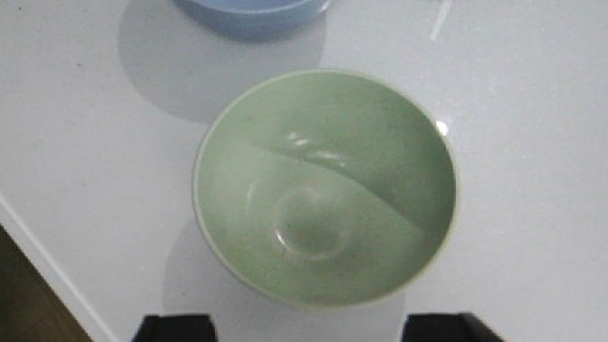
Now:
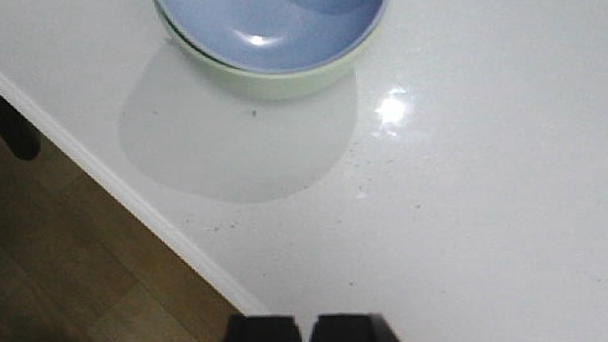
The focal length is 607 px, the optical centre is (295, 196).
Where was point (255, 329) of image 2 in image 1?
on the gripper
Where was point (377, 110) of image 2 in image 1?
hidden
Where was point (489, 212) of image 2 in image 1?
out of view
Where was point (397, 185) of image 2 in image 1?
out of view
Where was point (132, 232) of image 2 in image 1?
hidden
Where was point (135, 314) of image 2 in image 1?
out of view
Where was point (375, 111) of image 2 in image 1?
hidden
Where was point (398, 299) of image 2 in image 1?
out of view
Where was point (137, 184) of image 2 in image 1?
out of view
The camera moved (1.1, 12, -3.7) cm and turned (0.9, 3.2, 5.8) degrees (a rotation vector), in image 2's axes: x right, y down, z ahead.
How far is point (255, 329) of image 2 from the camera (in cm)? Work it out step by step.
Match in image 1: it moves with the camera, so can't triangulate
Estimated depth ~ 10.3 cm
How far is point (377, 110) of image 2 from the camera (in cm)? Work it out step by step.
Match in image 1: hidden, so can't triangulate
Estimated depth ~ 37.8 cm
